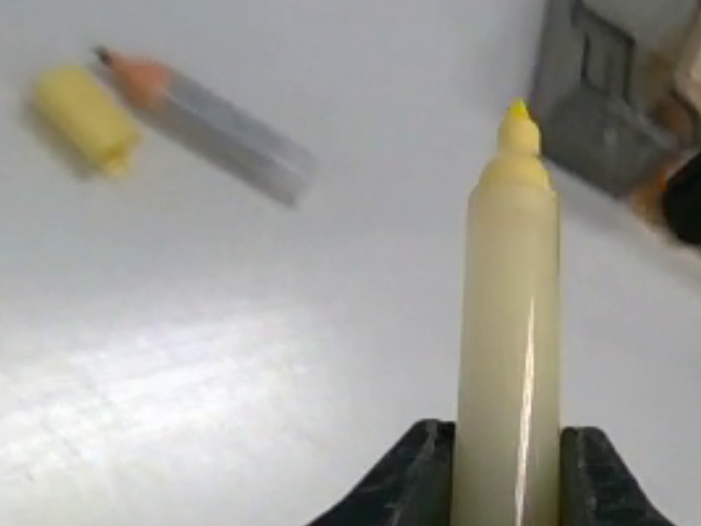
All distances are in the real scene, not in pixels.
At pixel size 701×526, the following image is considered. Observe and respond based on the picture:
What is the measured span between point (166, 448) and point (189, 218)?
102 mm

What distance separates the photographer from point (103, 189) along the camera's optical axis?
439 mm

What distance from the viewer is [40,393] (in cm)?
38.7

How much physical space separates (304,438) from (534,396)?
0.302 m

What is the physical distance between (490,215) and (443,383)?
1.069 feet

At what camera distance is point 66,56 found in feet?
1.513

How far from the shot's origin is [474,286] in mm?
143

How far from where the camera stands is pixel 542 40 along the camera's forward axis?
616 millimetres

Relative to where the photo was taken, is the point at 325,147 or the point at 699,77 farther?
the point at 699,77

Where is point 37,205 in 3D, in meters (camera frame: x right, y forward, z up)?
(-0.117, 0.422, 0.021)

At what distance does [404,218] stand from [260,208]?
7.4 cm

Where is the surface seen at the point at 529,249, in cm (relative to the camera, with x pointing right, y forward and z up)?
(2.5, 14.4, 0.2)

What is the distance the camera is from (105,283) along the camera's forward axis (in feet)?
1.375

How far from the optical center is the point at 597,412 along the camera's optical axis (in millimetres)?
500

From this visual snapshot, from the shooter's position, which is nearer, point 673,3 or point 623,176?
point 623,176

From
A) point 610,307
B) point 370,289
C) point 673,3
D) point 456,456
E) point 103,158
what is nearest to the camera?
point 456,456

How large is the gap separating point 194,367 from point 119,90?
0.129 meters

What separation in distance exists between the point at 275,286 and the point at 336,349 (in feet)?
0.121

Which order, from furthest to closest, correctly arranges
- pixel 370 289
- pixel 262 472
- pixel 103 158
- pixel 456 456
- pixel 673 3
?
pixel 673 3 → pixel 370 289 → pixel 103 158 → pixel 262 472 → pixel 456 456

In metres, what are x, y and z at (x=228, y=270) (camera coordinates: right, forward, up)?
(-0.049, 0.445, -0.004)

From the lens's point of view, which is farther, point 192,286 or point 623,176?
point 623,176

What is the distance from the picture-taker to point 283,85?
0.509 metres

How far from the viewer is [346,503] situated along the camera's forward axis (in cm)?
10.8
